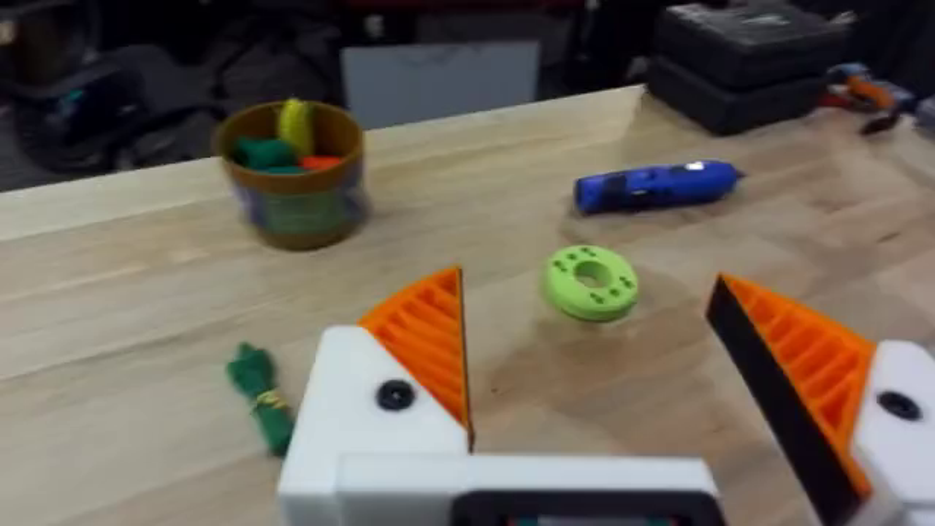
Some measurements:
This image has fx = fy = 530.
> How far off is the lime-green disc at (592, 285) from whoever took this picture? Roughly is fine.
Approximately 53 cm
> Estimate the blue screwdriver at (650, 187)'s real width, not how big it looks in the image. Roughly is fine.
Approximately 5 cm
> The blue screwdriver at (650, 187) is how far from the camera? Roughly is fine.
Approximately 60 cm
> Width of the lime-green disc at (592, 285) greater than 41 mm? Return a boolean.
True
